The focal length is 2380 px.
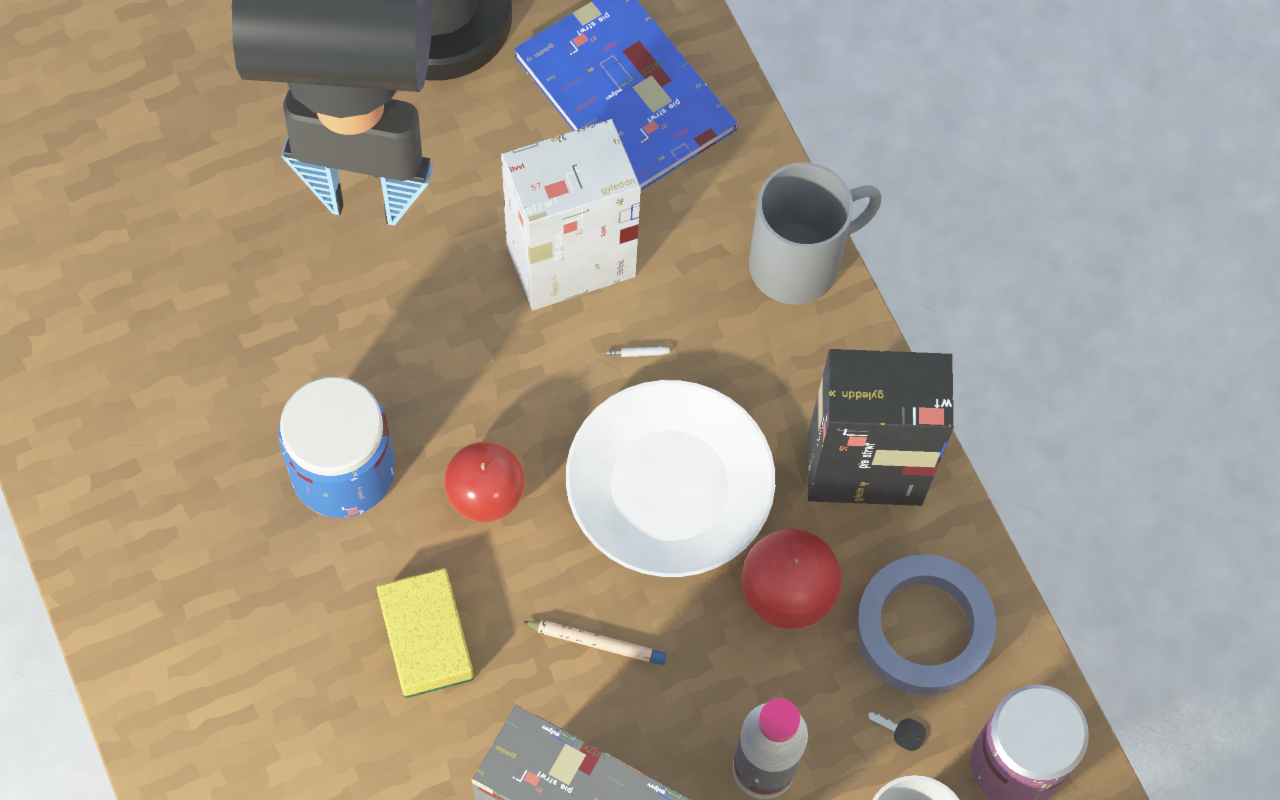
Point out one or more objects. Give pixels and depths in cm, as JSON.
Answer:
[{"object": "box", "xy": [879, 426], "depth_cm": 182.0}]

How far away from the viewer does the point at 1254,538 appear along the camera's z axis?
270.4 cm

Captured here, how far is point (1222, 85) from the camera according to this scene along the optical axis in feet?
9.600

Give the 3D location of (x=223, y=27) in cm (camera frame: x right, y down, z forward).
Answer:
(-37.4, -33.5, 213.8)

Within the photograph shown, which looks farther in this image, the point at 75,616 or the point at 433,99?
the point at 433,99

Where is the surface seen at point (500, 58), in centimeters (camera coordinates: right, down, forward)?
(-12.5, -30.6, 213.4)

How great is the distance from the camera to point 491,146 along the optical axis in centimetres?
210.0

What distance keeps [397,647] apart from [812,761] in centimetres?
34.3

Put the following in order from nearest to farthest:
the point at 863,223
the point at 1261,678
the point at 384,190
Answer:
the point at 384,190
the point at 863,223
the point at 1261,678

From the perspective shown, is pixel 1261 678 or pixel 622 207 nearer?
pixel 622 207

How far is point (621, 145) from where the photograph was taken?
6.275 ft

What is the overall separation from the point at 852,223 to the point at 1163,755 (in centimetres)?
87.2

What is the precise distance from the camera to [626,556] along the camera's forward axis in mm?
1939

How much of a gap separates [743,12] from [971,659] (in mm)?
1253

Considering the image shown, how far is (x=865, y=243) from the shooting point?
2.832 m

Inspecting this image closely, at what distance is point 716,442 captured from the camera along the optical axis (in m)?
1.993

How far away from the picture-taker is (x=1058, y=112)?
2906 millimetres

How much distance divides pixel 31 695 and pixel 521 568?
34.56 inches
